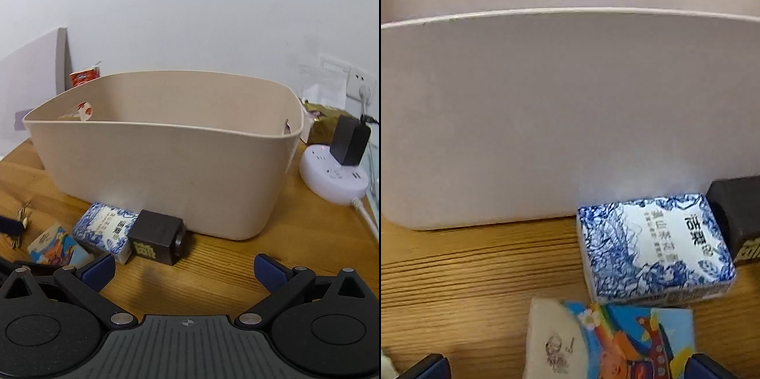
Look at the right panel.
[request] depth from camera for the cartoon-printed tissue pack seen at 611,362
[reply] 14.5 cm
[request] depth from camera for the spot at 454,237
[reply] 20.3 cm
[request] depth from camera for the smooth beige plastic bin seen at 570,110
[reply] 14.5 cm
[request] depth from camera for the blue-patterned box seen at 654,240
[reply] 18.1 cm
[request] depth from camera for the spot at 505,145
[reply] 15.6 cm
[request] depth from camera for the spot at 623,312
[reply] 15.9 cm
